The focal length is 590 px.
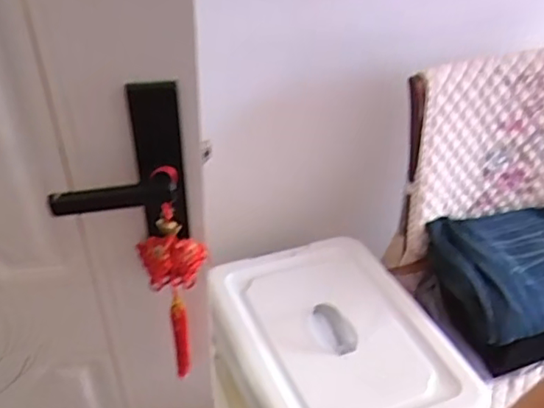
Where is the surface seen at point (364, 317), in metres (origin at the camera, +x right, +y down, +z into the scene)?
(0.148, 0.185, 0.943)

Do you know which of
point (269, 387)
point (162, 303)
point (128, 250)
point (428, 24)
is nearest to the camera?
point (128, 250)

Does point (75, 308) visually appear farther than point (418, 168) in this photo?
No

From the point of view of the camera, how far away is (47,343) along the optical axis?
71.2 centimetres

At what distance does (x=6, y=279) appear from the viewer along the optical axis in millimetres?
634

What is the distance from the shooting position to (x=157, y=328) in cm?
75.2

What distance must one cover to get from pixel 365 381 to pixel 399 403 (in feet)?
0.19

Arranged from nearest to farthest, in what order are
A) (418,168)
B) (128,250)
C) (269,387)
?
(128,250) → (269,387) → (418,168)

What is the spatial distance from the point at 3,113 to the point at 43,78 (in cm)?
5.0

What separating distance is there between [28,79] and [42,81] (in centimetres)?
1.1

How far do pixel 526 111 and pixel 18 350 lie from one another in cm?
88.7

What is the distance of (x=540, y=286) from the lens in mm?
992

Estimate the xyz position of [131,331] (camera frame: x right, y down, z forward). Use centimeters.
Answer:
(-18.1, 16.4, 73.7)

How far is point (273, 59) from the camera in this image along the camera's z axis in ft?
3.43

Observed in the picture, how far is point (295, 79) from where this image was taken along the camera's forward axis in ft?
3.73

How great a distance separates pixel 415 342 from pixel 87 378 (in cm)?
49.8

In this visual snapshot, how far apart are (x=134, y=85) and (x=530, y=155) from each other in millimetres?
821

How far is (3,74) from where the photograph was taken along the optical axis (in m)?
0.50

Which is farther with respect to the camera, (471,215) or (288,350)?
(471,215)

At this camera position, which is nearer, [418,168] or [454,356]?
[454,356]

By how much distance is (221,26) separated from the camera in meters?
0.86

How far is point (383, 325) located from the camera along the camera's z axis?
939 millimetres

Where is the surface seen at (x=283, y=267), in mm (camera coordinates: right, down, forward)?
(19, 117, 1055)
